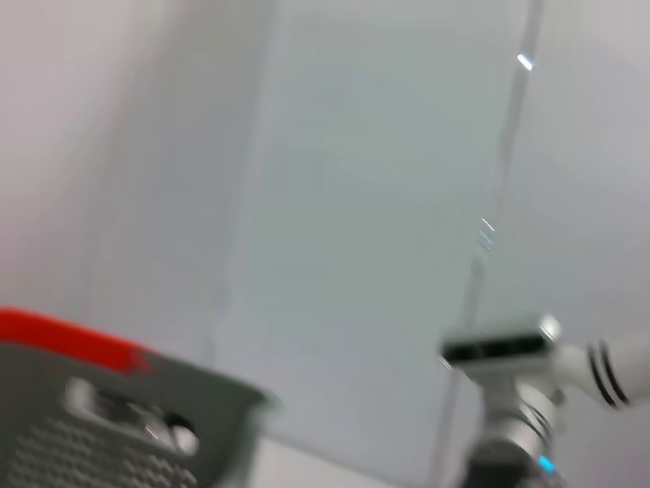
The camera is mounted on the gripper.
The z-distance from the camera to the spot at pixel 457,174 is 35.8 inches.
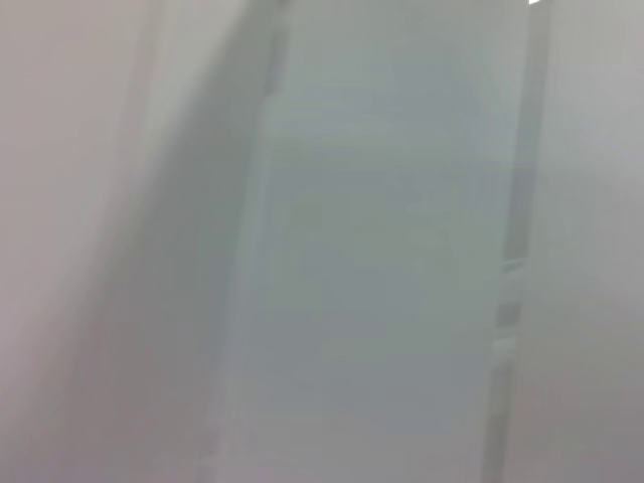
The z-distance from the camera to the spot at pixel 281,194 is 18.0 inches.
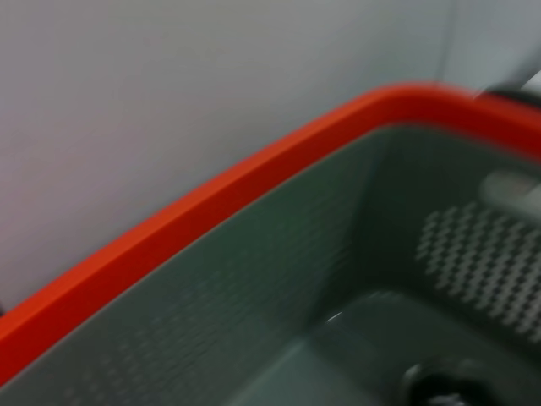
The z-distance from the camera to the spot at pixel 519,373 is 14.9 inches.
